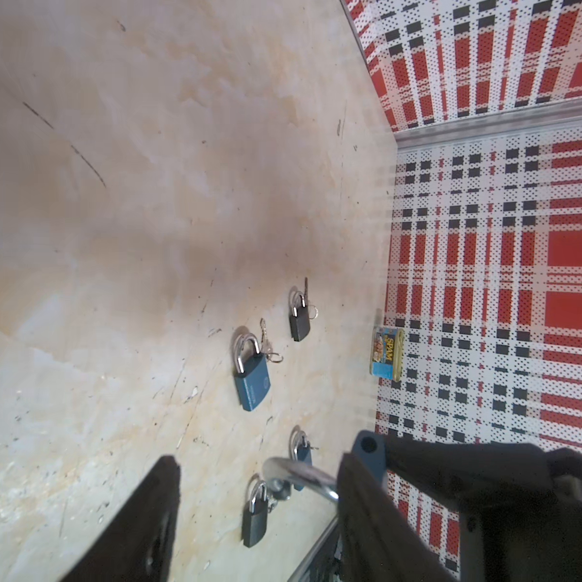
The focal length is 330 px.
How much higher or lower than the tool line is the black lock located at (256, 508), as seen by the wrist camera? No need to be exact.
Down 23 cm.

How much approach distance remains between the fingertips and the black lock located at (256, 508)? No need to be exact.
13 cm.

